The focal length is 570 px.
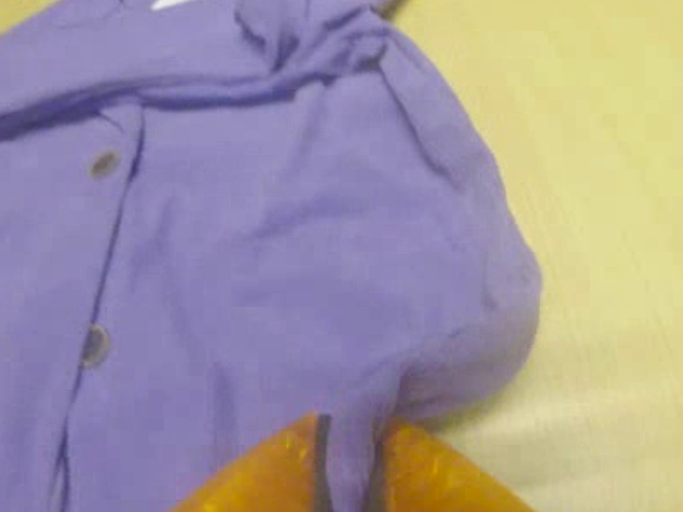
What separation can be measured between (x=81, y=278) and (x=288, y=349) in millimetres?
107

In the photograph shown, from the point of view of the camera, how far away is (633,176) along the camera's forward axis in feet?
0.78

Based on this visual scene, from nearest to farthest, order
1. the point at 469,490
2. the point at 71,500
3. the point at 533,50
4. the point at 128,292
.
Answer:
the point at 469,490 → the point at 71,500 → the point at 128,292 → the point at 533,50

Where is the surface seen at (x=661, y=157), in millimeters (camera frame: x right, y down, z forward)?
(161, -50, 240)

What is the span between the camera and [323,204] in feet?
0.83

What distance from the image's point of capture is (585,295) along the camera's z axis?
0.21 m

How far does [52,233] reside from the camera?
0.862ft

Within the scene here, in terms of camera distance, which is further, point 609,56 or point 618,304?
point 609,56

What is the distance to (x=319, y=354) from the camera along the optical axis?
0.700ft

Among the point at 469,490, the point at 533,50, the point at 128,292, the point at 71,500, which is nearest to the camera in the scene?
the point at 469,490

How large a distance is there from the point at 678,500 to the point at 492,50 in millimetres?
293

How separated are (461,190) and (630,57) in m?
0.16

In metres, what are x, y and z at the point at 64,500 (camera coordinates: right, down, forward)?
(-0.107, 0.115, 0.179)

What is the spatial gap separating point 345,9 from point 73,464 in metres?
0.31

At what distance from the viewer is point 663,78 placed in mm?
268

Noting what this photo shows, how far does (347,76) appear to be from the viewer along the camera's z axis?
0.987 ft

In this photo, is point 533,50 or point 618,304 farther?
point 533,50

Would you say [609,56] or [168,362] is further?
[609,56]

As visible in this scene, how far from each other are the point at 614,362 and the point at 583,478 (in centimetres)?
5.2

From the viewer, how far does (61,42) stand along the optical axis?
361 mm

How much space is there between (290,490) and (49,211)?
0.23m

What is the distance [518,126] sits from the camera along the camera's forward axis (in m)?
0.27

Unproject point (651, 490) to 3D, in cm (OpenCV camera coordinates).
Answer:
(10.9, 10.2, 16.2)
